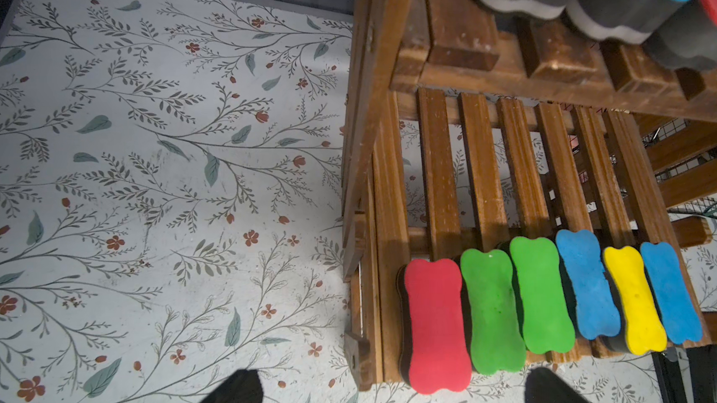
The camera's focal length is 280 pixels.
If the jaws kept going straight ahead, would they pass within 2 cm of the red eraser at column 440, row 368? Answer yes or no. no
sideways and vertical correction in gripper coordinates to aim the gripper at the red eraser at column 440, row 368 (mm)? 28 mm to the right / 47 mm down
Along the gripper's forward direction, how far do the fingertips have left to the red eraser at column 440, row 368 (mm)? approximately 41 mm
